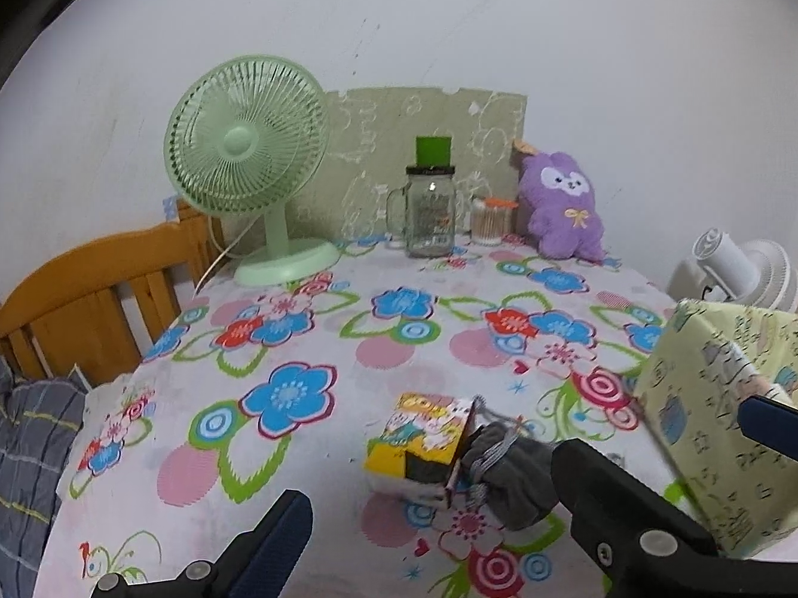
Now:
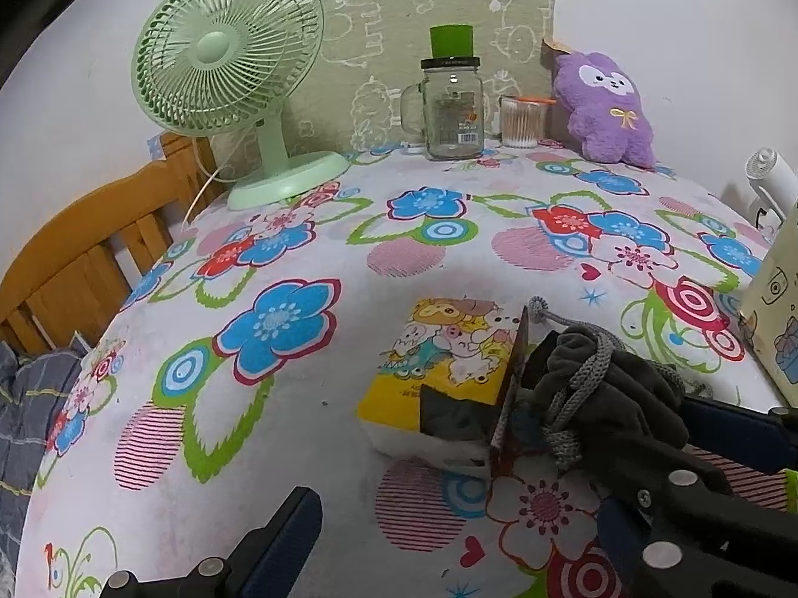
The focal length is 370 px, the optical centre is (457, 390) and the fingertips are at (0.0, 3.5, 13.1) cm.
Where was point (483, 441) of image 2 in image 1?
[442, 485]
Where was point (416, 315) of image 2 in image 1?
[401, 404]
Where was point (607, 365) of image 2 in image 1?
[507, 448]
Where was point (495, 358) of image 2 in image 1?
[451, 435]
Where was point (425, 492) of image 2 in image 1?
[393, 513]
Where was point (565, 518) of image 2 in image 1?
[481, 530]
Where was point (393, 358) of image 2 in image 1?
[386, 432]
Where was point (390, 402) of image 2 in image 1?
[386, 459]
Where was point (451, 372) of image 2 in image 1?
[424, 443]
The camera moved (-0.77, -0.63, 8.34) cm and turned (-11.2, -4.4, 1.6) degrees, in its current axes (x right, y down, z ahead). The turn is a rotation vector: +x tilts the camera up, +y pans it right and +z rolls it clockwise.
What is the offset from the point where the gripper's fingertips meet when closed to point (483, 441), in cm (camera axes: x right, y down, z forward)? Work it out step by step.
In image 1: (442, 485)
Lens distortion: too large to triangulate
Estimated depth ~ 11.6 cm
Right of the camera = (x - centre x) * depth / focal length = (483 - 457) * 11.6 / 370 = 0.8 cm
Down from the camera = (y - centre y) * depth / focal length = (441 - 390) * 11.6 / 370 = 1.6 cm
From the fingertips = (right, down, depth) - fingertips = (0.8, 1.6, 11.6) - (0.0, 3.5, 13.1) = (0.8, -1.9, -1.5) cm
Is that point where the fingertips would close? no
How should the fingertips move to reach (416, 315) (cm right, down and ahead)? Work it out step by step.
In image 1: (401, 404)
Lens distortion: too large to triangulate
Estimated depth ~ 15.3 cm
Right of the camera = (x - centre x) * depth / focal length = (416 - 457) * 15.3 / 370 = -1.7 cm
Down from the camera = (y - centre y) * depth / focal length = (315 - 390) * 15.3 / 370 = -3.1 cm
From the fingertips = (right, down, depth) - fingertips = (-1.7, -3.1, 15.3) - (0.0, 3.5, 13.1) = (-1.7, -6.6, 2.2) cm
Is that point where the fingertips would close? no
